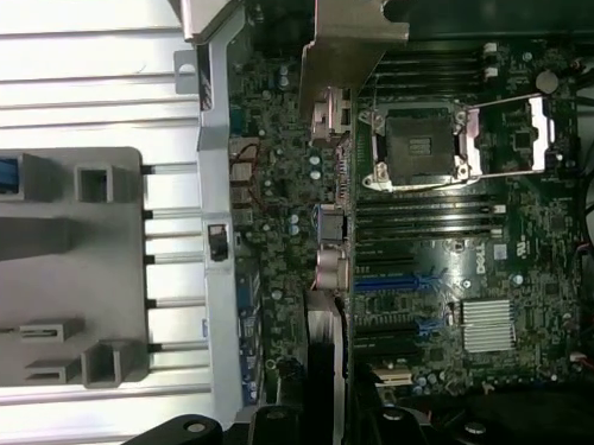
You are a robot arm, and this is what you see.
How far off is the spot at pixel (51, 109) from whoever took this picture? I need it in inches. ~16.4 inches.
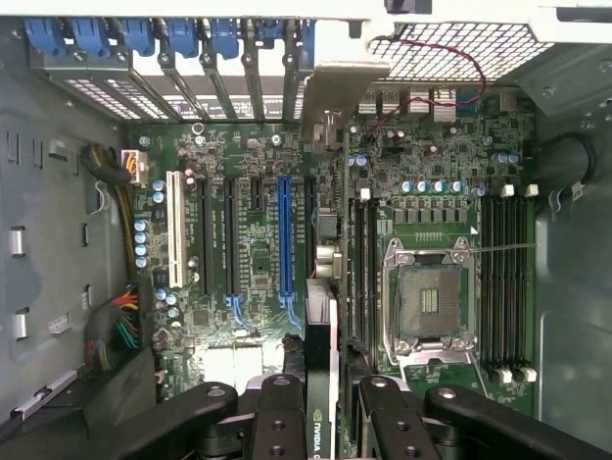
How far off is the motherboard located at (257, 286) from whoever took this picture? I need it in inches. ~11.8 inches.
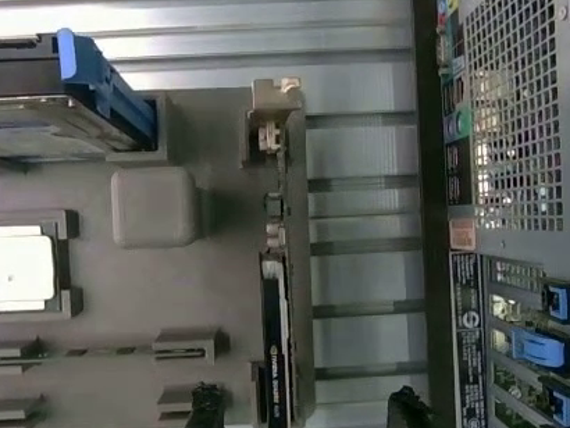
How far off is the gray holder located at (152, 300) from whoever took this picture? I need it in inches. ~13.2 inches.
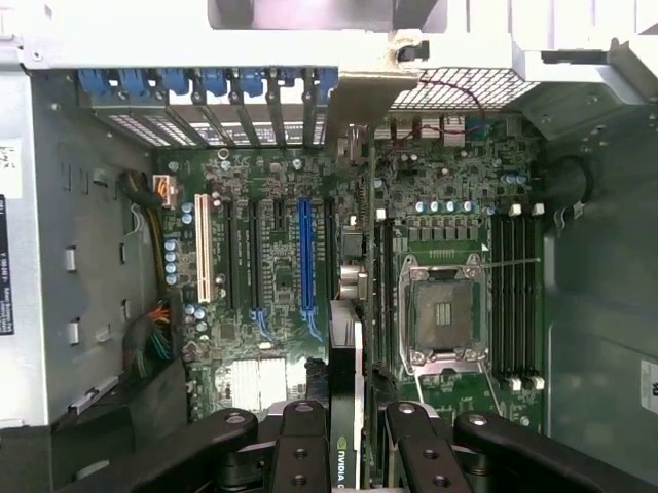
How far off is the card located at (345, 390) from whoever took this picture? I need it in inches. ~5.1 inches.
